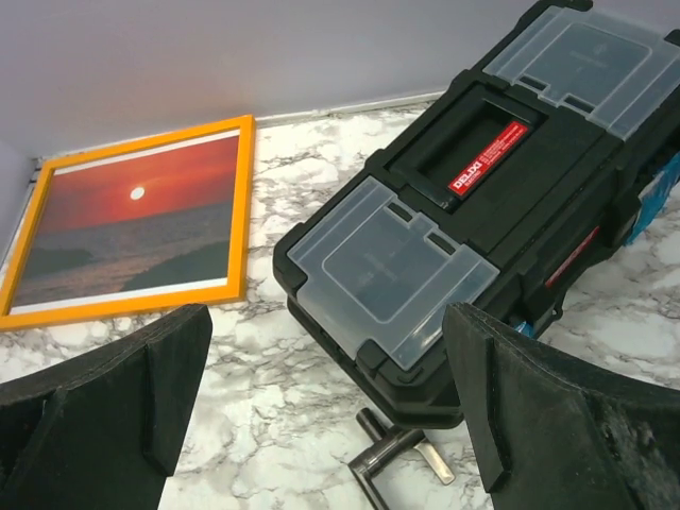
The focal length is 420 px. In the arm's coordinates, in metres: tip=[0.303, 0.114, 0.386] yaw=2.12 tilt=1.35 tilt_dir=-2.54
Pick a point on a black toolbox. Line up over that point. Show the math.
Black toolbox: pixel (511, 188)
Where the gripper would land: (393, 392)
Offset right in the image ≈ 0.107 m
Offset up in the image ≈ 0.150 m
Image right, in the arm's axes = (cos(yaw), sin(yaw)) = (cos(2.12), sin(2.12)) = (-0.522, 0.853)
Image up, in the arm's axes = (-sin(yaw), cos(yaw)) = (-0.853, -0.522)
Move = offset right · image right + offset up · image up = 0.107 · (-0.522, 0.853) + 0.150 · (-0.853, -0.522) = (-0.184, 0.013) m
Target = tip + move = (0.303, 0.114) + (-0.184, 0.013) = (0.119, 0.127) m
Distance to move = √((-0.184)² + 0.013²) = 0.184 m
Lined up before moving (within 0.02 m)? 0.184 ≥ 0.02, so no
